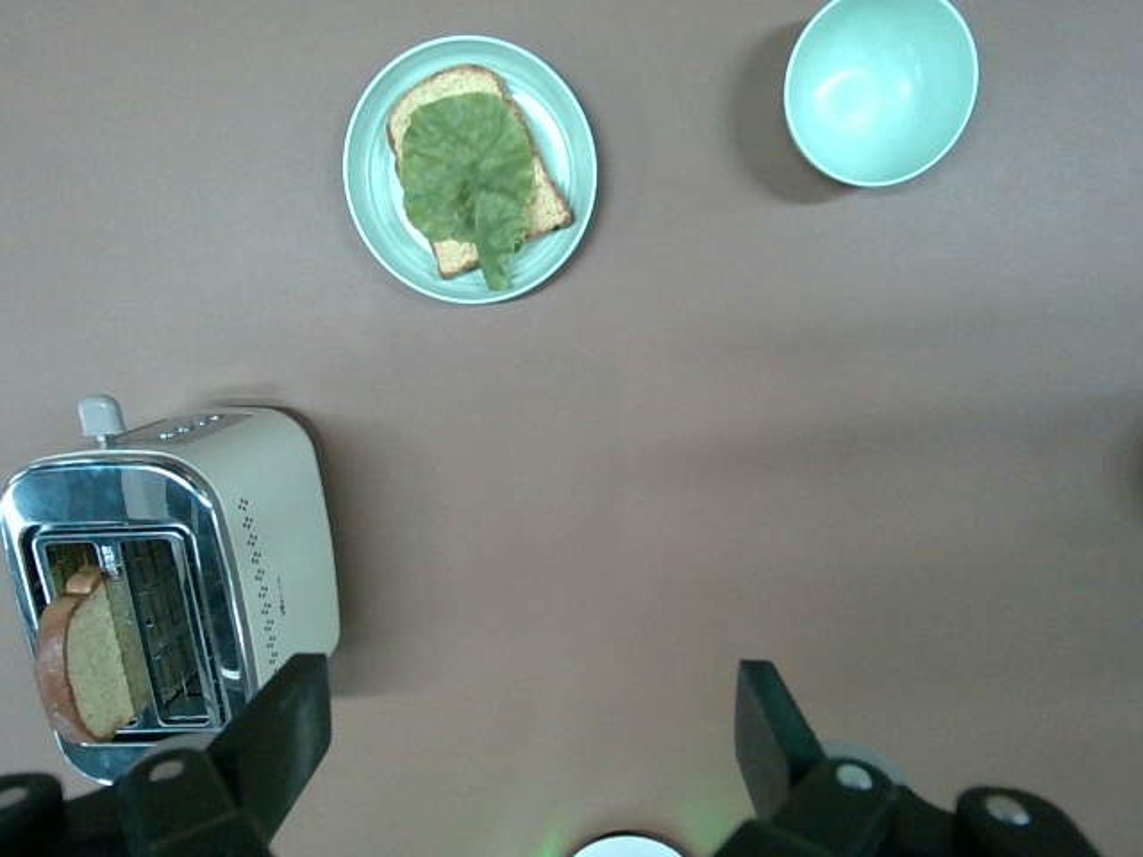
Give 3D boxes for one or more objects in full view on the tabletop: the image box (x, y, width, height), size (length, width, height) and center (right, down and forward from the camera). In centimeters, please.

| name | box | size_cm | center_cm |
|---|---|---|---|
| light turquoise plate | [343, 36, 255, 268] | [19.8, 19.6, 2.0] | [-7.9, -20.2, 55.3] |

